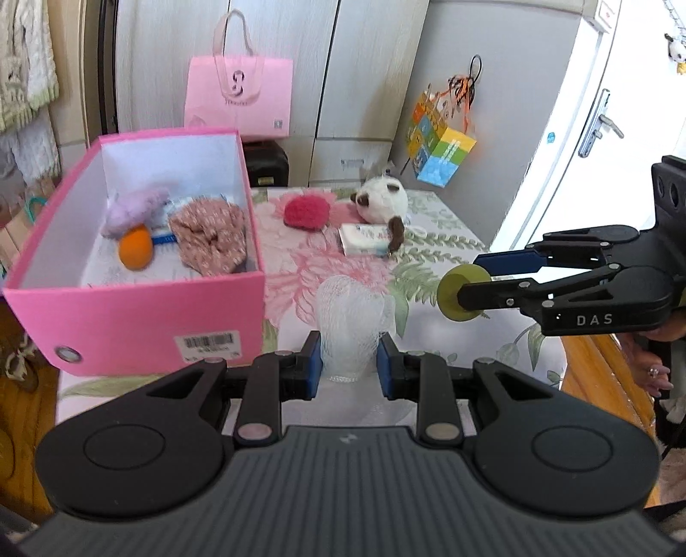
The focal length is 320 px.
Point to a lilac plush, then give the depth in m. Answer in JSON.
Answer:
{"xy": [132, 205], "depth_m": 0.276}

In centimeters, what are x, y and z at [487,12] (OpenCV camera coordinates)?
(43.7, -78.1, 68.1)

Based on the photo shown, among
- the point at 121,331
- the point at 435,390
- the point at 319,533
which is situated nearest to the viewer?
the point at 319,533

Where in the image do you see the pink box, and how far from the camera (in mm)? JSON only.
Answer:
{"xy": [137, 317], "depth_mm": 176}

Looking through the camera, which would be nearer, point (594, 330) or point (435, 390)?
point (435, 390)

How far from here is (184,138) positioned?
14.17 inches

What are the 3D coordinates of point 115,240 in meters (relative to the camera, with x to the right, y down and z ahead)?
(-0.288, -0.031, 0.325)

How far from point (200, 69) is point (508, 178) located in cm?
91.6

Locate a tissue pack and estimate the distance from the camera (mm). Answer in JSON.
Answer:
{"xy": [362, 239], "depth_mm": 403}

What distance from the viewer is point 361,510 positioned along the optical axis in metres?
0.039

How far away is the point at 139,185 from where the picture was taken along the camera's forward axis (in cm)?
37.5

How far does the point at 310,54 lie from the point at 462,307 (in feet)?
3.311

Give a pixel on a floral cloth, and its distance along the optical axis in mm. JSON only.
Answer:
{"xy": [210, 238], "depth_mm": 310}

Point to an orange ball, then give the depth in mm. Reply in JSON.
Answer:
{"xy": [135, 251], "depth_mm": 287}

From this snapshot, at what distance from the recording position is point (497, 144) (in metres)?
0.768

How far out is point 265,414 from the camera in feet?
0.219

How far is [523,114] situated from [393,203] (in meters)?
0.553

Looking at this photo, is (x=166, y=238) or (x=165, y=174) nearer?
(x=166, y=238)

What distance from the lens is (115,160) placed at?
0.334 m

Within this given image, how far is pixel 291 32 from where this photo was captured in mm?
808

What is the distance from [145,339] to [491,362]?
216 millimetres

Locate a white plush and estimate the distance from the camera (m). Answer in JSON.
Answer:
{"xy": [381, 199], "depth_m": 0.425}

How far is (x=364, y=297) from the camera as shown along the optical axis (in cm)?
15.7
